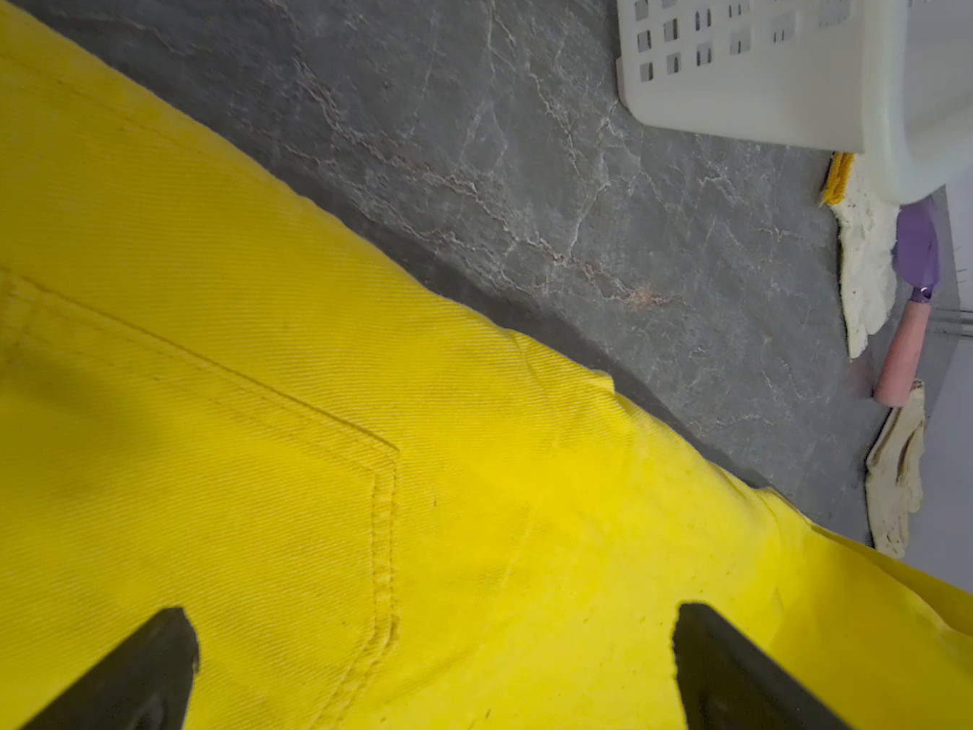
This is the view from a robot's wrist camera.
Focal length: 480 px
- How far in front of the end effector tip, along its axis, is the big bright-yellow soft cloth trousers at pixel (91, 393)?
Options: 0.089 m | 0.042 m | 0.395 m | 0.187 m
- 0.042 m
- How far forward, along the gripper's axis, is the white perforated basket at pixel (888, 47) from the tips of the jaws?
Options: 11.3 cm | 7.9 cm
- 7.9 cm
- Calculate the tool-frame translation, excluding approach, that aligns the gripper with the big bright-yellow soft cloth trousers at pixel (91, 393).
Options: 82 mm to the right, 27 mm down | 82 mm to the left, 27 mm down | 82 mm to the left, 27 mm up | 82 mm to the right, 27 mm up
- 82 mm to the left, 27 mm up
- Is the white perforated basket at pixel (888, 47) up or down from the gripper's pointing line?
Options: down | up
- up
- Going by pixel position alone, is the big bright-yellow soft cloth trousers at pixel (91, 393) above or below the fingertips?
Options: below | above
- above
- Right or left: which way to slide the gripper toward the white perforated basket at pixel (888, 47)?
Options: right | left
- right
